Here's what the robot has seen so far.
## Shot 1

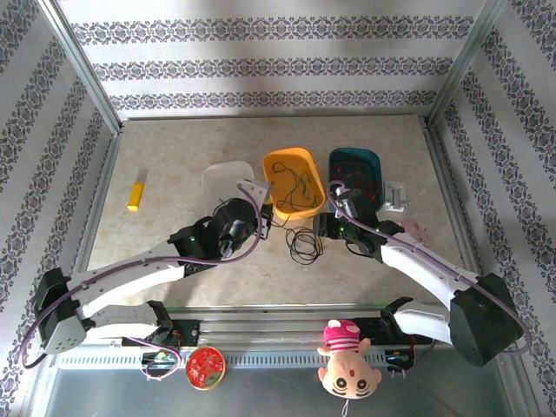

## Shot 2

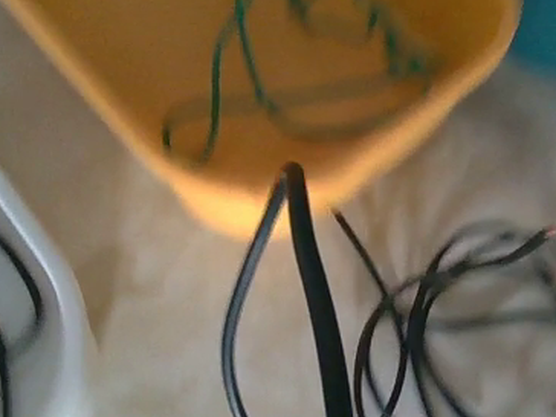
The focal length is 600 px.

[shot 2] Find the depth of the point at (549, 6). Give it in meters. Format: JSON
{"answer_m": 0.245}
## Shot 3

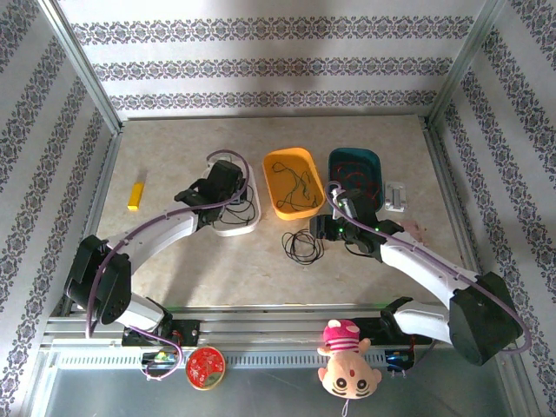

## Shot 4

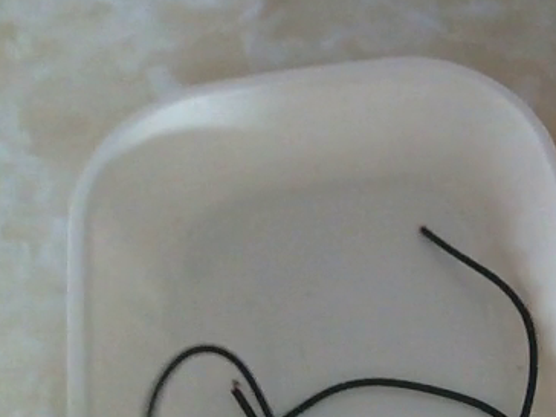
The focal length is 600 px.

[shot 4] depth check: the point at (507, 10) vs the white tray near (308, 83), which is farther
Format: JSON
{"answer": "point at (507, 10)"}
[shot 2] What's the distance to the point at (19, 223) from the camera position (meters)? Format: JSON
{"answer_m": 0.185}
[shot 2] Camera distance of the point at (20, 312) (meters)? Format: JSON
{"answer_m": 0.238}
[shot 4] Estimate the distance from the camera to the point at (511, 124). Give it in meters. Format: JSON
{"answer_m": 0.211}
